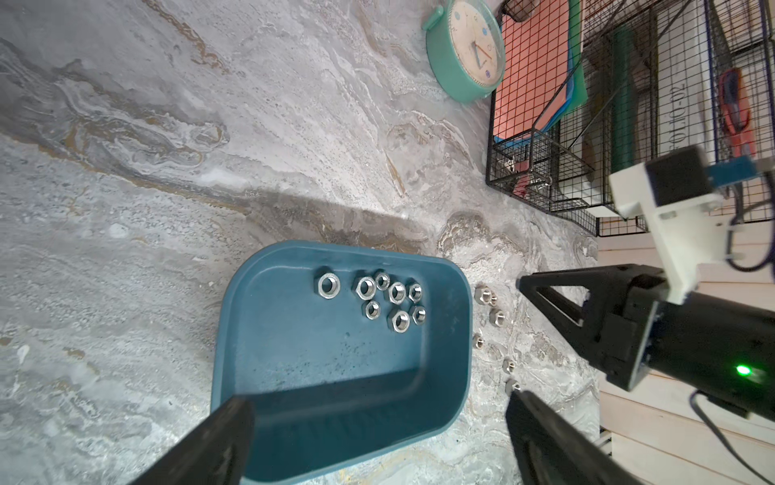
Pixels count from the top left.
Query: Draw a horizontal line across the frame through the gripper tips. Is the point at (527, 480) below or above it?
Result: Below.
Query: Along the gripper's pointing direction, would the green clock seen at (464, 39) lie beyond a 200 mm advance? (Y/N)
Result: Y.
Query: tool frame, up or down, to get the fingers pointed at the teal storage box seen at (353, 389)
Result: Down.
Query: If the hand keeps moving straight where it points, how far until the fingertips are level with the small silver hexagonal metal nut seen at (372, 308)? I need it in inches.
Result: About 7.1 in.
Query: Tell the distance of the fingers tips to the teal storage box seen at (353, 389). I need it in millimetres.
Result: About 214 mm.
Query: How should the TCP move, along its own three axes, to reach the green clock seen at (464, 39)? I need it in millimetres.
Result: 112 mm right, 157 mm up, 376 mm forward.
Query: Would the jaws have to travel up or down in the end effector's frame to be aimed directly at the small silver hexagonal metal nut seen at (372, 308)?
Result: Down.
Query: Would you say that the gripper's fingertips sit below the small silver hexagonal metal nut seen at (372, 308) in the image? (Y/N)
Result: Y.
